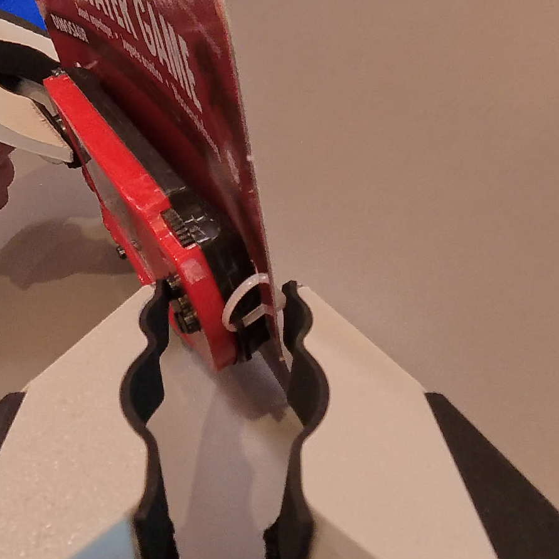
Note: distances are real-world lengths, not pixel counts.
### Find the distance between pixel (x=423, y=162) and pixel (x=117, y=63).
14.0 centimeters

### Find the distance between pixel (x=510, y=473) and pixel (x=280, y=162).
23.1 centimeters

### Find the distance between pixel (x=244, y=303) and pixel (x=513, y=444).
9.3 centimeters

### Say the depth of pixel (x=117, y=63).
18.1 centimeters

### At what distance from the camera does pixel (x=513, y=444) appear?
15.6 centimeters

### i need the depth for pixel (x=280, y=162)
28.7 centimeters

